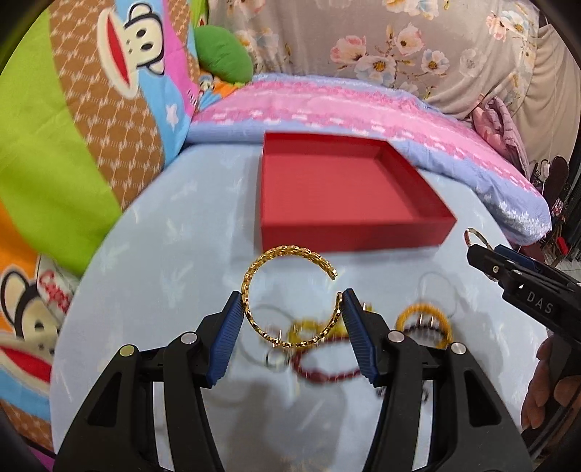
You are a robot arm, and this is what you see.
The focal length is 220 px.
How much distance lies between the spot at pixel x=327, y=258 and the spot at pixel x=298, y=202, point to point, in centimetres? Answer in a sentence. The distance separating the spot at pixel x=327, y=258 and the spot at pixel x=298, y=202 is roughly 9.8 cm.
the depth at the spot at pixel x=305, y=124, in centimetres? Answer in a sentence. Measured from the camera, the spot at pixel x=305, y=124 is 44.4 cm away.
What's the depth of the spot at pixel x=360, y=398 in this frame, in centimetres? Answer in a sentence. In camera coordinates, the spot at pixel x=360, y=398 has a depth of 14.3 cm.
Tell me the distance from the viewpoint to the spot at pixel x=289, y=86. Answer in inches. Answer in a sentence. The depth of the spot at pixel x=289, y=86 is 30.7 in.
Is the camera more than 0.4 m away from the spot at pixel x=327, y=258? no
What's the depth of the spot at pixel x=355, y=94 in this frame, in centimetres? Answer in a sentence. The depth of the spot at pixel x=355, y=94 is 78.6 cm.
